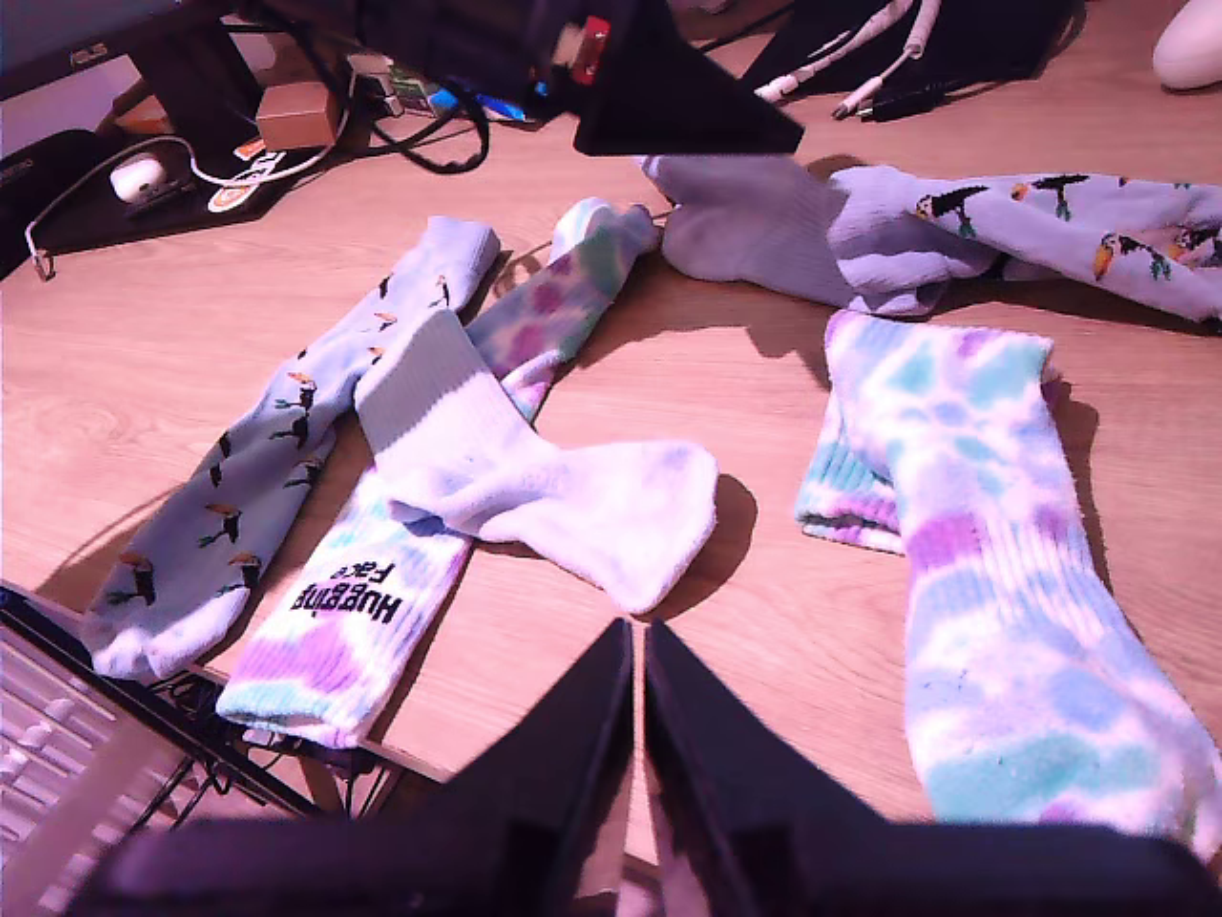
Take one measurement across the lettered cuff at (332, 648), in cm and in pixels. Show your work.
Actual size ≈ 9.3 cm
Edges: (280, 731), (412, 525)
Size in pixels = √((412 − 280)² + (731 − 525)²) = 245 px
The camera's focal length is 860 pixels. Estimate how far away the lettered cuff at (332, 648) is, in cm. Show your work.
Depth = focal length × actual size / size in pixels = 860 × 9.3 / 245 = 32.6 cm
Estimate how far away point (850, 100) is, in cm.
49.4
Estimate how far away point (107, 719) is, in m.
1.258
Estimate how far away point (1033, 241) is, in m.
0.315
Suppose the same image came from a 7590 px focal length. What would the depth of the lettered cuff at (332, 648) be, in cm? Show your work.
Depth = focal length × actual size / size in pixels = 7590 × 9.3 / 245 = 288.1 cm
